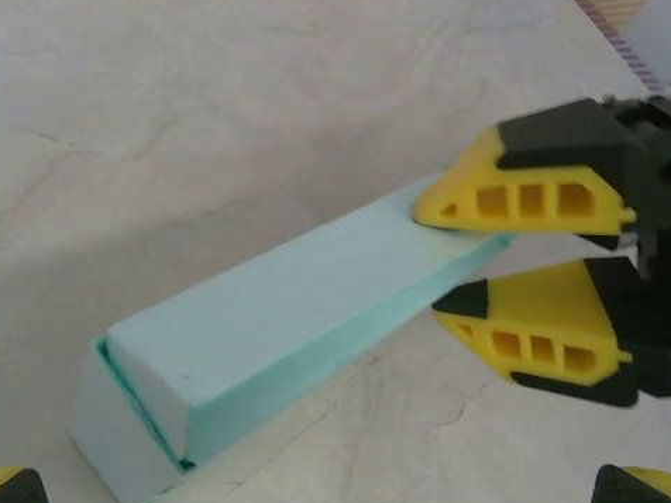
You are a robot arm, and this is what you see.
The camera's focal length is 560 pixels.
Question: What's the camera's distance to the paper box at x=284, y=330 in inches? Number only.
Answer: 5.5

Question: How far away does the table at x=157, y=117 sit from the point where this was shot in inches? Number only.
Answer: 12.3

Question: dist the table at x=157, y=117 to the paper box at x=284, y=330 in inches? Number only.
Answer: 8.4

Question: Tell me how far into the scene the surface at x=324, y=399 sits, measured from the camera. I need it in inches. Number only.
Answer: 10.3

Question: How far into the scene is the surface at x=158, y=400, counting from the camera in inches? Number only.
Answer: 5.0

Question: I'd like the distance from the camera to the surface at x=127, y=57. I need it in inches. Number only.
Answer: 12.8

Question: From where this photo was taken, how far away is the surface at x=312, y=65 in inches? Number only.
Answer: 15.5

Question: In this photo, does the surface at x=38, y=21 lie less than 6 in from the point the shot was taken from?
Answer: no

